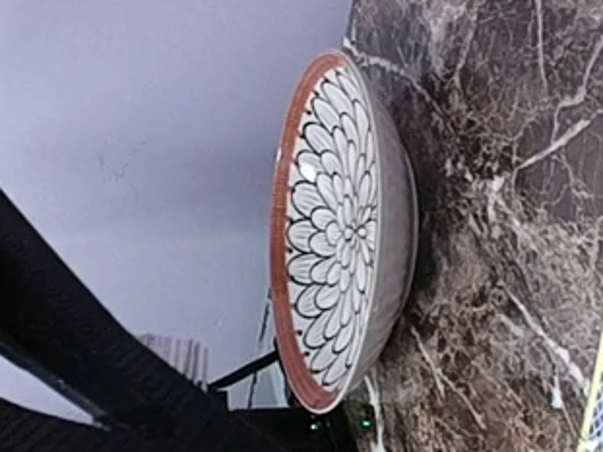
Query: the camera and point 338,74 more than 79 cm apart?
A) No B) Yes
Result: A
Query: Give the 3D distance separating point 317,154 and point 6,41.
A) 24.3 cm B) 44.1 cm
Result: A
Query: Estimate, in the real 3D scene, the distance from point 262,66 to point 441,322.
A) 96.8 cm B) 27.3 cm C) 51.4 cm D) 14.5 cm
Result: B
Query: Which would the camera see as farther away: point 572,64 or point 156,119?
A) point 572,64 B) point 156,119
Result: B
Query: Point 441,322 or point 6,41: which one is farther away from the camera?
A) point 6,41 B) point 441,322
Result: A
Query: Tell me how far into the scene point 262,66 sits, measured from the camera.
A) 87.7 cm B) 49.8 cm C) 28.2 cm
Result: B
Query: Taking depth into account, what's the distance between point 156,119 and point 572,64?
A) 17.0 cm B) 35.8 cm
Result: B
Query: depth of point 317,154
A) 43.7 cm B) 92.4 cm
Result: A
